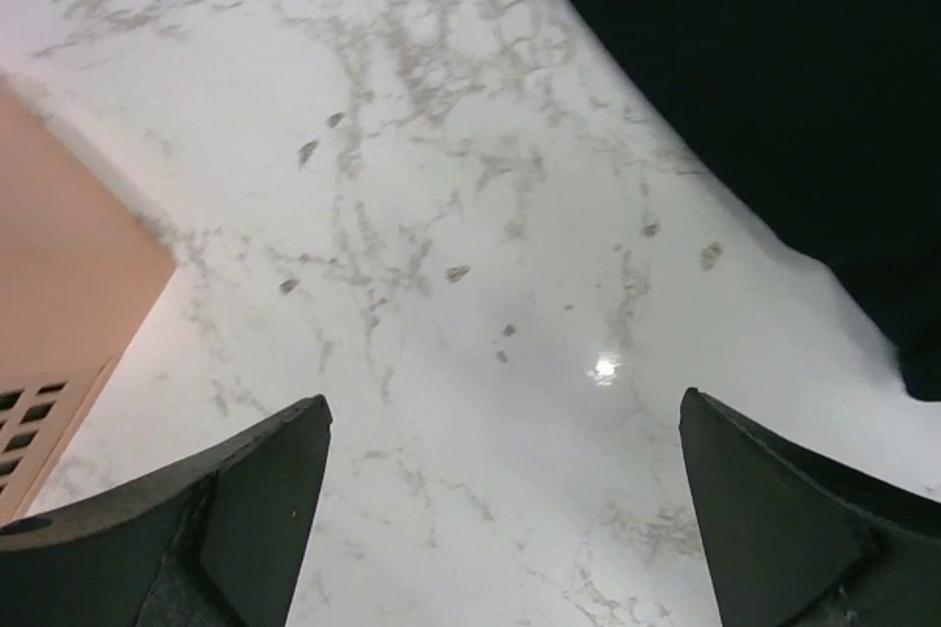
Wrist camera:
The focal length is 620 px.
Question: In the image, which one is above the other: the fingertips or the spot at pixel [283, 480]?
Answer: the fingertips

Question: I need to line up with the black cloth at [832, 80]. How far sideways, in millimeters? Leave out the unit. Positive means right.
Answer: 109

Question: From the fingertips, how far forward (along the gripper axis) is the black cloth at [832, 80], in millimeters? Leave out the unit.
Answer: 112

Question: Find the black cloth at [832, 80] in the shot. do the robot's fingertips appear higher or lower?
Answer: lower

